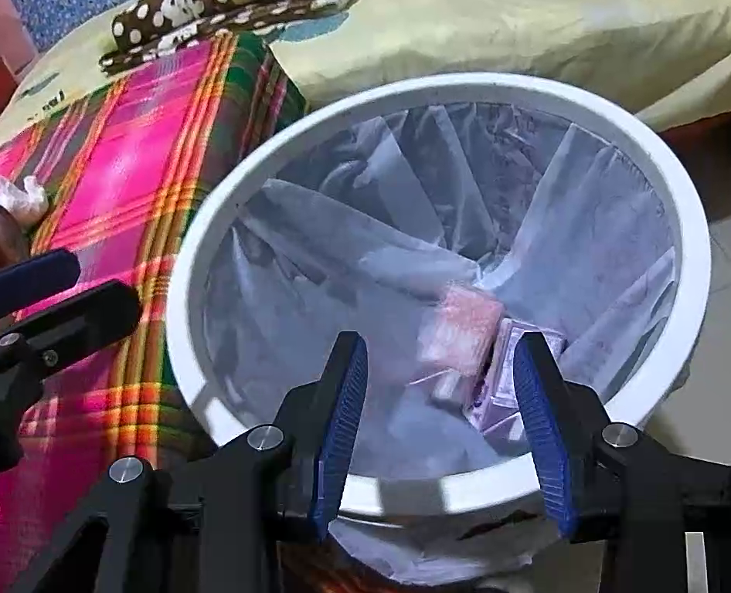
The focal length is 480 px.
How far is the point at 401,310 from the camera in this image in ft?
1.114

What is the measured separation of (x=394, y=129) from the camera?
28.4 cm

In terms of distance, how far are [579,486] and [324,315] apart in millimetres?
234

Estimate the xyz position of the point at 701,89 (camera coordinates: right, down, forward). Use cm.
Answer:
(43.6, -26.2, 46.6)

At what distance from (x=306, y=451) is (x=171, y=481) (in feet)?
0.084

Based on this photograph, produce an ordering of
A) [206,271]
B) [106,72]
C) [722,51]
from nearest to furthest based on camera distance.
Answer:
[206,271]
[722,51]
[106,72]

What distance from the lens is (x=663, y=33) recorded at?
0.426 metres

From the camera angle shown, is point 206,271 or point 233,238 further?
point 233,238

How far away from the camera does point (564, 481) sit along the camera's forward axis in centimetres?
7.0

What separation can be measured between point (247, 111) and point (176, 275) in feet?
0.662

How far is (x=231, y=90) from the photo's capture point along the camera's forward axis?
362mm

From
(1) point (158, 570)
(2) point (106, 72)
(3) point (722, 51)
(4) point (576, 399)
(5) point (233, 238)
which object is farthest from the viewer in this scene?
(2) point (106, 72)

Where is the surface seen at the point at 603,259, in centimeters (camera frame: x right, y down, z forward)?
(12.6, -1.8, 23.2)

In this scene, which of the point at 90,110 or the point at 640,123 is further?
the point at 90,110

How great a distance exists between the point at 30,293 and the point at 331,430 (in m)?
0.163

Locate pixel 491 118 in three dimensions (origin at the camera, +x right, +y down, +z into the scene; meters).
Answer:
(0.075, -0.107, 0.266)

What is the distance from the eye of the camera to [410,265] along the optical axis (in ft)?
1.125

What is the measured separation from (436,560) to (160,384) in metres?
0.145

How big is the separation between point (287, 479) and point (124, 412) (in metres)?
0.147

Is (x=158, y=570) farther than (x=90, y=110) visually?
No

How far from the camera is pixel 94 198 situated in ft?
1.014

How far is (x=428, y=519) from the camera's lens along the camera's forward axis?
5.15 inches

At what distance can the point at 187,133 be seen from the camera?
12.68 inches
